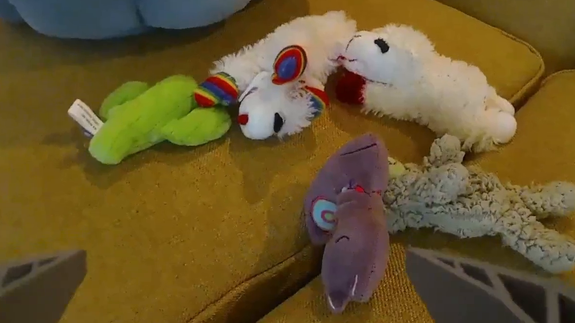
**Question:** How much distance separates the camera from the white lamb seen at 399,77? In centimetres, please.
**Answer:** 38.7 centimetres.

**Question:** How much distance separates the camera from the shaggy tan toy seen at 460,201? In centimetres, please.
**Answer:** 29.4 centimetres.

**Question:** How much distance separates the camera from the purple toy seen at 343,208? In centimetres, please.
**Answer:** 28.5 centimetres.

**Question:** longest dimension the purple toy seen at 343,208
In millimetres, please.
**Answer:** 102 millimetres.

